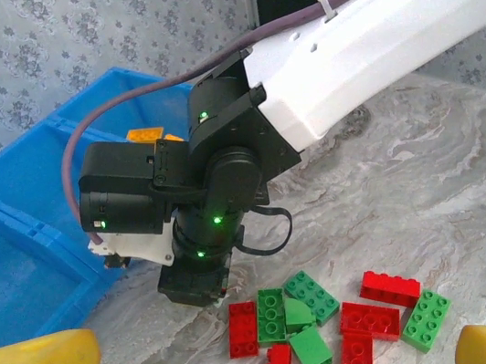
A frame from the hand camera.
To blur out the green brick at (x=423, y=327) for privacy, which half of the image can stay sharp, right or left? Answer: left
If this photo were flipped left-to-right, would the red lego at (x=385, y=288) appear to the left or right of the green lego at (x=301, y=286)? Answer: left
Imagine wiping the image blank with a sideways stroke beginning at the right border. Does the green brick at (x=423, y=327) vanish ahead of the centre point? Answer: yes
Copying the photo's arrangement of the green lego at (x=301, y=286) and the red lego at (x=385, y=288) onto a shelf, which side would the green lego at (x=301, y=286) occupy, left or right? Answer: left
